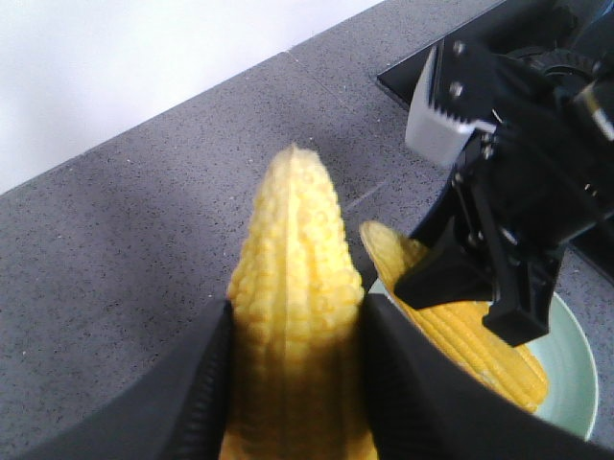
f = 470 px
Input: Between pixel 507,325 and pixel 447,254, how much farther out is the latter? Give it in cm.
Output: Around 3.9 centimeters, I think.
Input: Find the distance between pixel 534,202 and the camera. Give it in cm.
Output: Close to 23.9 centimeters.
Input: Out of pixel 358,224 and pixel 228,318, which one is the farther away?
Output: Pixel 358,224.
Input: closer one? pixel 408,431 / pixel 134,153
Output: Pixel 408,431, it seems.
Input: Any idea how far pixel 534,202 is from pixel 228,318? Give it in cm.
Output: About 18.9 centimeters, straight-line.
